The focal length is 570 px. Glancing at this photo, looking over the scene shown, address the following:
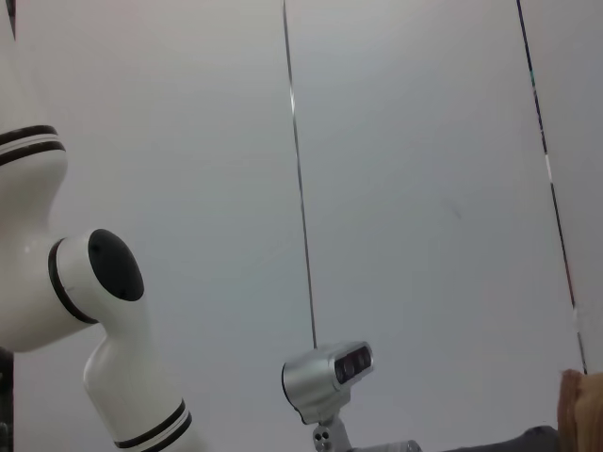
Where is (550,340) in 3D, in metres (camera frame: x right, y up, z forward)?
(0.361, -0.169, 0.857)

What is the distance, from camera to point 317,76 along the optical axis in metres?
0.86

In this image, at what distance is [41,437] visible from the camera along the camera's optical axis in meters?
0.72

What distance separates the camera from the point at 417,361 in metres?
0.83

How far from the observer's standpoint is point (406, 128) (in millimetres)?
879

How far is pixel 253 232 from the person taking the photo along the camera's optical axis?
0.82 meters

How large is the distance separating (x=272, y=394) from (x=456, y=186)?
0.41 metres

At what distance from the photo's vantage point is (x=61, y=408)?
732mm

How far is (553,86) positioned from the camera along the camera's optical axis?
86.7 cm

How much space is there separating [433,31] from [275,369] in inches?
22.67

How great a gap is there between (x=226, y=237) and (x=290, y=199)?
4.28 inches

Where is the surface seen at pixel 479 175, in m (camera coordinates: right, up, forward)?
(0.265, 0.080, 0.886)

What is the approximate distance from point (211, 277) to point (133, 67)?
12.62 inches

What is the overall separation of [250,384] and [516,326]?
40.3cm

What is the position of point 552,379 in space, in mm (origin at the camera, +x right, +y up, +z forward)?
(360, -224, 848)

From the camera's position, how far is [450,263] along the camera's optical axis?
859 millimetres

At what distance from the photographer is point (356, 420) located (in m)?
0.80

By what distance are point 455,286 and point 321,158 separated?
10.90 inches
